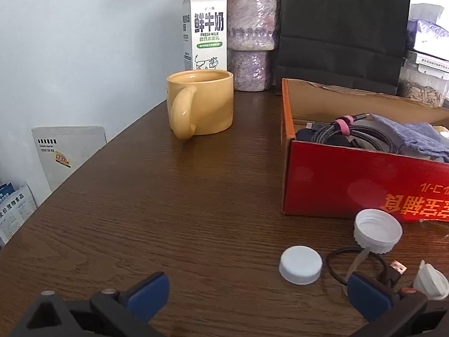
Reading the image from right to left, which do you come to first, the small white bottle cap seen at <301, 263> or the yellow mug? the small white bottle cap
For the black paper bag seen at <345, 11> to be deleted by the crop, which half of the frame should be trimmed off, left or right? right
